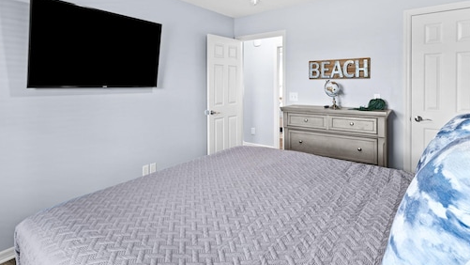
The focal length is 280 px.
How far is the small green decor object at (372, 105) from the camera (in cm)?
314.6
